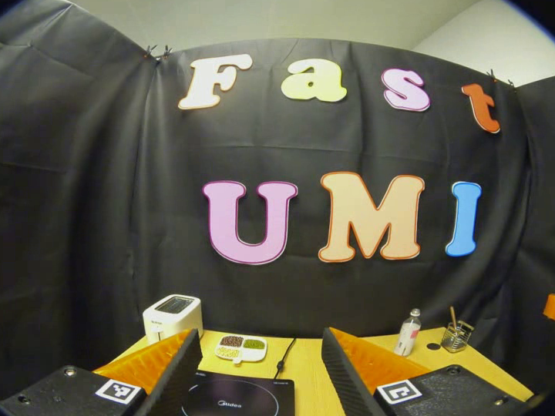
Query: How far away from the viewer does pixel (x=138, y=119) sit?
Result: ~86.2 centimeters
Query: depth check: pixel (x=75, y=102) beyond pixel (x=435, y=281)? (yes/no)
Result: no
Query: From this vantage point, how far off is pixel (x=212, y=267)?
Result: ~79.6 centimeters
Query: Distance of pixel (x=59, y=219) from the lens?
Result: ~51.7 centimeters
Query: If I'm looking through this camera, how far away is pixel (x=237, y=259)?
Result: ~78.3 centimeters
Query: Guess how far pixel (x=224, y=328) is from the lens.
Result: ~77.4 centimeters
